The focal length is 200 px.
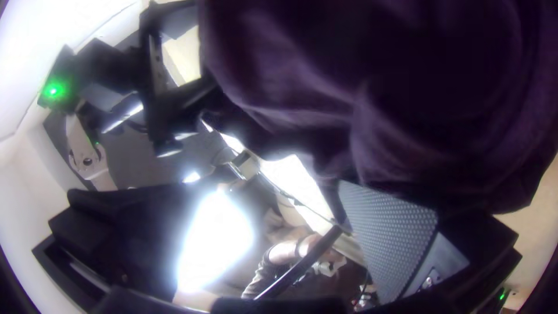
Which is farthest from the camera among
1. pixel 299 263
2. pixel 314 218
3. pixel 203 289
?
pixel 203 289

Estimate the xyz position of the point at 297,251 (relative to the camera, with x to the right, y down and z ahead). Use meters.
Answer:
(0.059, 0.398, 0.585)

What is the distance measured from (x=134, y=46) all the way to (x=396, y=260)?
24.4cm

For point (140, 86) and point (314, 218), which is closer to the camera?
point (140, 86)

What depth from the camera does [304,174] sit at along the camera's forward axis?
1.106 ft

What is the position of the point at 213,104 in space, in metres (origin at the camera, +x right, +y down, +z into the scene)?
(-0.055, -0.024, 0.158)

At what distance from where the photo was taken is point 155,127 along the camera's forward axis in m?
0.142

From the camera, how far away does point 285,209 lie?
2143mm

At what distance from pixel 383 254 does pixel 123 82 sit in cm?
21.0

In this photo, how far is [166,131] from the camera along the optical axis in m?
0.147

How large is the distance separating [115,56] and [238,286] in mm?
3085

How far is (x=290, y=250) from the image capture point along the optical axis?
0.613 m

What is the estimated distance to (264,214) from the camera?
239.2 centimetres

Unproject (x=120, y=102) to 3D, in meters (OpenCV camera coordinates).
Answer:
(-0.151, -0.029, 0.144)

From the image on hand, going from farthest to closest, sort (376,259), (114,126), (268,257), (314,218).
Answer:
1. (268,257)
2. (314,218)
3. (114,126)
4. (376,259)

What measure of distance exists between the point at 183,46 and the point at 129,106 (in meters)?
0.305

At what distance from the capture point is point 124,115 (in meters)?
0.165

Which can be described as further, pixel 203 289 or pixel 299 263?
pixel 203 289

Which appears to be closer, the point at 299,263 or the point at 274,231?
the point at 299,263

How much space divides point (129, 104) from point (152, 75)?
4.0cm

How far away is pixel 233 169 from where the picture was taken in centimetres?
60.6

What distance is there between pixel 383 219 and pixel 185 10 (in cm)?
21.3

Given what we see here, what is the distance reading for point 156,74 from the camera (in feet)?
0.494
